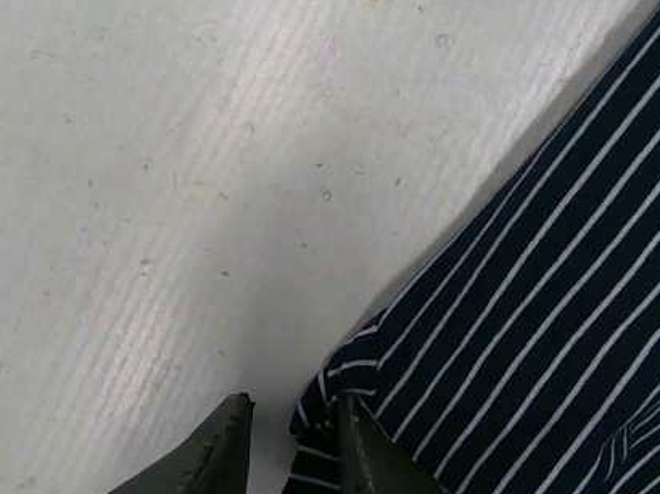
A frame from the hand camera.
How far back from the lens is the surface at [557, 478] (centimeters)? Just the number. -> 14.6
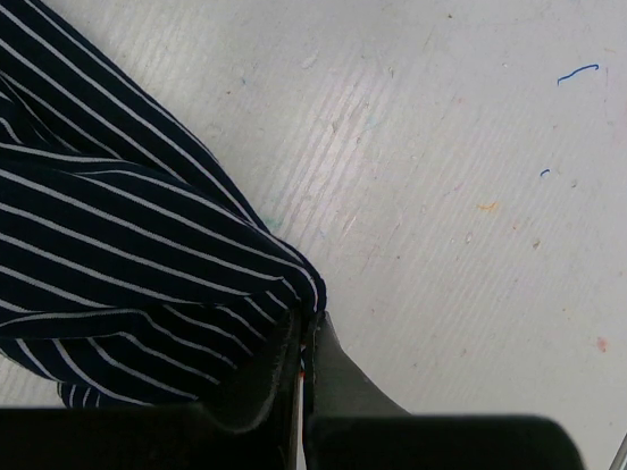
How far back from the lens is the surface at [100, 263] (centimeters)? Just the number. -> 12.5
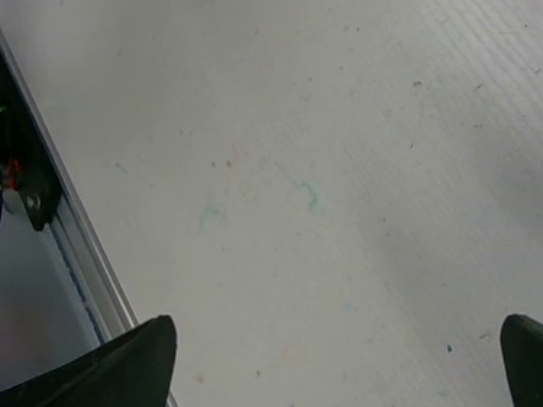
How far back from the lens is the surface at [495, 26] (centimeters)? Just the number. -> 18.8
